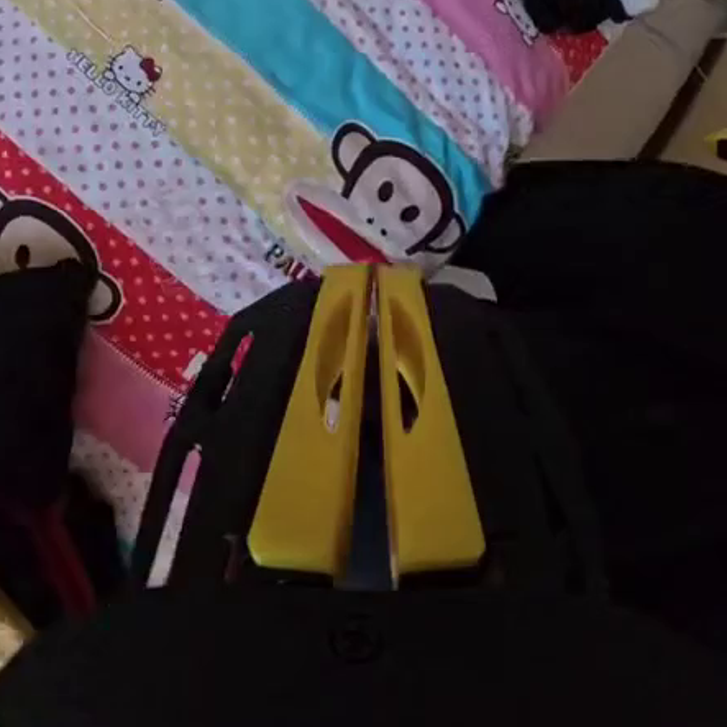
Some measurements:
spatial distance the surface at (x=133, y=166) to the surface at (x=151, y=94) (mm): 76
measured distance the surface at (x=123, y=416) to the surface at (x=28, y=458) (mm): 130
measured depth of the surface at (x=107, y=76) (mm): 362
the surface at (x=133, y=166) depth value (mm): 404
the surface at (x=171, y=286) depth value (mm): 461
the surface at (x=28, y=458) depth estimate (mm): 379
sensor-to-surface at (x=59, y=13) distance (mm): 318
